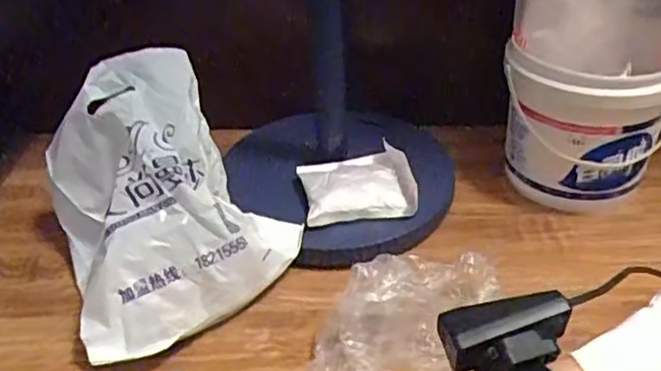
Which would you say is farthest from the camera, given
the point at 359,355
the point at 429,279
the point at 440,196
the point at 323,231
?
the point at 440,196

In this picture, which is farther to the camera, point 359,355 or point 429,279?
point 429,279

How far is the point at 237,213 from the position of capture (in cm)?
69.4

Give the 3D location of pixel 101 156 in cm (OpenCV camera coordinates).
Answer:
(-24.7, -3.1, 68.2)

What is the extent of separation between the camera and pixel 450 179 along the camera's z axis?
827 millimetres

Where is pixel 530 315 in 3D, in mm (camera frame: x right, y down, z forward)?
(110, 72, 350)

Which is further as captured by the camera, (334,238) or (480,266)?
(334,238)

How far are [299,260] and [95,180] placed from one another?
24.2cm

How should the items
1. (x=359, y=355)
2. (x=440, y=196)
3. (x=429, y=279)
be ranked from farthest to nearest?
(x=440, y=196)
(x=429, y=279)
(x=359, y=355)

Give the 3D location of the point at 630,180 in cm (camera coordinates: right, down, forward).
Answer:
(38.0, -0.6, 80.4)

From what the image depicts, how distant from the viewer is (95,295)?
0.625m

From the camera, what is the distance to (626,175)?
79.4 centimetres

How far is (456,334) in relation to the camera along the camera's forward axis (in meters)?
0.349

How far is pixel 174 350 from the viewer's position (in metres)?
0.647

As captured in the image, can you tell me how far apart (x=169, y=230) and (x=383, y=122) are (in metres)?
0.353

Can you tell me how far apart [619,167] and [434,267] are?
11.54 inches

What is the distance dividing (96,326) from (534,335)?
0.437 meters

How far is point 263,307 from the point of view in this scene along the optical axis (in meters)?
0.695

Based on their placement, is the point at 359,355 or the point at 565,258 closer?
the point at 359,355

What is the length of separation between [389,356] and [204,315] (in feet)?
0.628

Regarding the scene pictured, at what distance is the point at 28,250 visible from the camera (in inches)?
30.40

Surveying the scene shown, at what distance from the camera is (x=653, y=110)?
2.410 feet

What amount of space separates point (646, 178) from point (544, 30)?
23.7 cm
